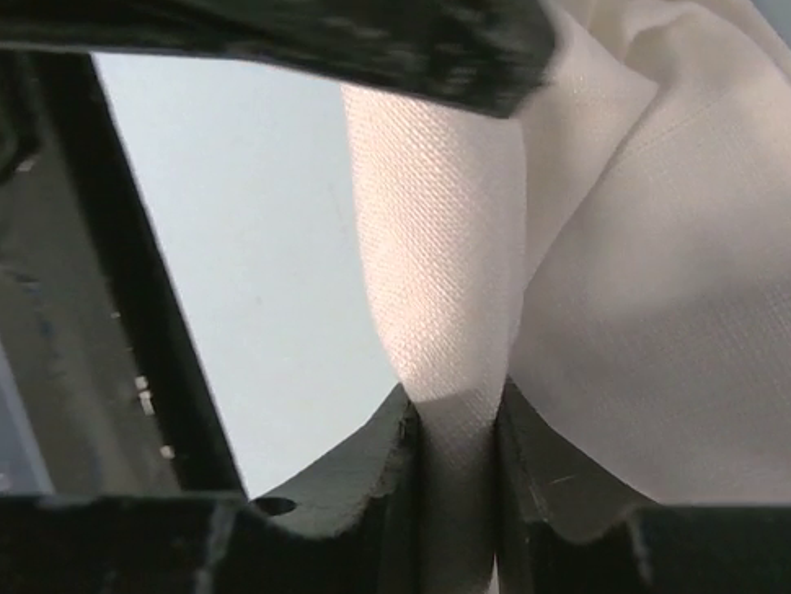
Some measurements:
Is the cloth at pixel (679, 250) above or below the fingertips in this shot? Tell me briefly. In the shot, the cloth at pixel (679, 250) is above the fingertips.
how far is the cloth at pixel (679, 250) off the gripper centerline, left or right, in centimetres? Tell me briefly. Something like 4.3 centimeters to the right.
